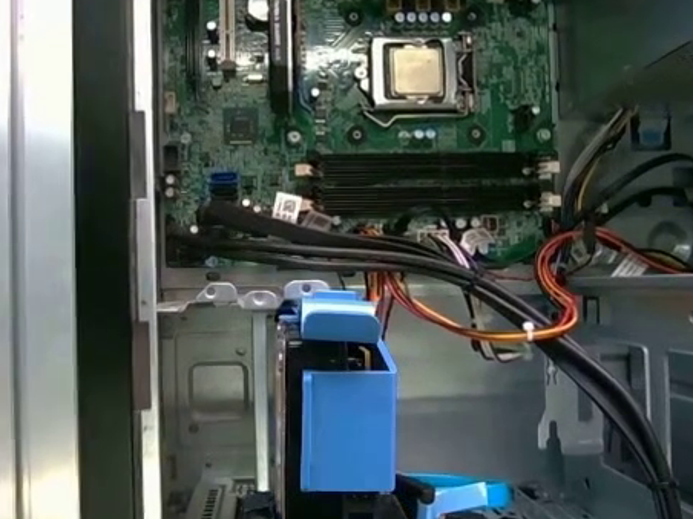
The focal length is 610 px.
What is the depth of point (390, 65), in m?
0.373
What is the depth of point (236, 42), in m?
0.370
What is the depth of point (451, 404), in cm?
39.0
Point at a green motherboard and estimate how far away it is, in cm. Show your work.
Location: (354, 42)
Edge pixels: (163, 80), (551, 80)
Apparent size = 551 - 163 = 388 px
True size ≈ 24.3 cm
Depth = focal length * true size / apparent size = 610 * 24.3 / 388 = 38.2 cm
